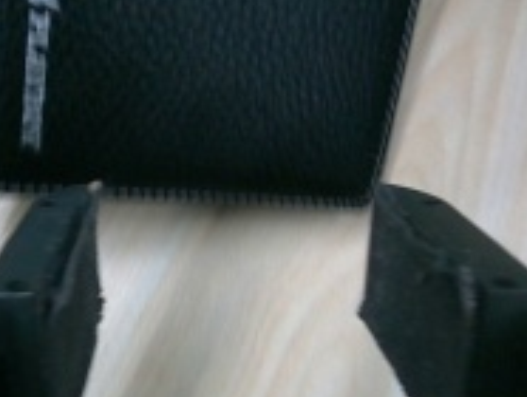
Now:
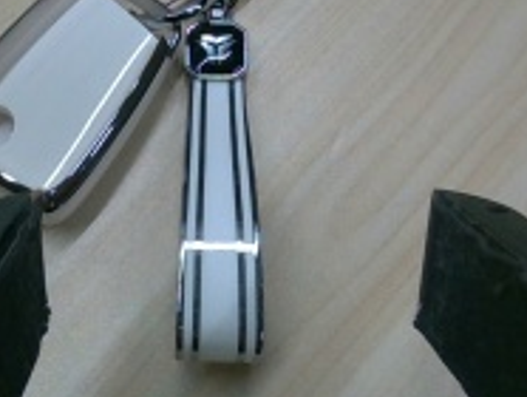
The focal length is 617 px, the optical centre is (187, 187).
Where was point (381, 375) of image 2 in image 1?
out of view
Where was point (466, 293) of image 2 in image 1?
on the gripper
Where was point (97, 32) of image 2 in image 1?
out of view
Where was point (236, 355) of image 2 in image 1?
out of view
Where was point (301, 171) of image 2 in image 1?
out of view
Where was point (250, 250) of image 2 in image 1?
out of view
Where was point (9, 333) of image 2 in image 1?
on the gripper
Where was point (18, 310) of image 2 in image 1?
on the gripper
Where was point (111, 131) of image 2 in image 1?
out of view
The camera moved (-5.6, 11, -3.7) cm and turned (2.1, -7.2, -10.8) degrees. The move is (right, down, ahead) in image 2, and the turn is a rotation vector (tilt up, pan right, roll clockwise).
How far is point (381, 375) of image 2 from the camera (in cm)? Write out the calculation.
Match in image 1: out of view, so can't triangulate
Depth by eye ≈ 13.6 cm
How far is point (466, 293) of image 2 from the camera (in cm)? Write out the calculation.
Match in image 1: it moves with the camera, so can't triangulate
Depth by eye ≈ 8.7 cm
